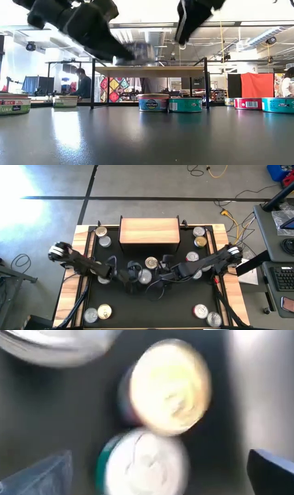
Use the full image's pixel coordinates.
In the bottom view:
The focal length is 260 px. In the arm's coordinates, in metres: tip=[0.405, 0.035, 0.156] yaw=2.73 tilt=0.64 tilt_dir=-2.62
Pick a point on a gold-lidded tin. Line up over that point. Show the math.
Gold-lidded tin: pixel (169, 388)
Going straight down, the gripper lands at: (85, 460)
Offset right in the picture: about 0.071 m
Offset up in the picture: about 0.072 m
Picture right, in the arm's axes = (cos(yaw), sin(yaw)) = (cos(2.73), sin(2.73)) = (-0.916, 0.400)
Picture up, in the arm's axes = (-sin(yaw), cos(yaw)) = (-0.400, -0.916)
Move = offset right * picture right + offset up * picture up = 0.071 * (-0.916, 0.400) + 0.072 * (-0.400, -0.916) = (-0.094, -0.038) m
New position = tip + move = (0.405, 0.035) + (-0.094, -0.038) = (0.311, -0.003) m
Distance to move = sqrt((-0.094)^2 + (-0.038)^2) = 0.101 m
Lined up already (within 0.02 m)? 0.101 >= 0.02, so no
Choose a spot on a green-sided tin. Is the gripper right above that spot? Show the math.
Green-sided tin: pixel (142, 476)
Going straight down, the gripper lands at: (85, 460)
Offset right in the picture: about 0.050 m
Offset up in the picture: about -0.014 m
Picture right, in the arm's axes = (cos(yaw), sin(yaw)) = (cos(2.73), sin(2.73)) = (-0.916, 0.400)
Picture up, in the arm's axes = (-sin(yaw), cos(yaw)) = (-0.400, -0.916)
Move = offset right * picture right + offset up * picture up = 0.050 * (-0.916, 0.400) + (-0.014) * (-0.400, -0.916) = (-0.040, 0.033) m
New position = tip + move = (0.405, 0.035) + (-0.040, 0.033) = (0.365, 0.068) m
Distance to move = sqrt((-0.040)^2 + 0.033^2) = 0.052 m
Lined up (within 0.02 m)? 0.052 >= 0.02, so no
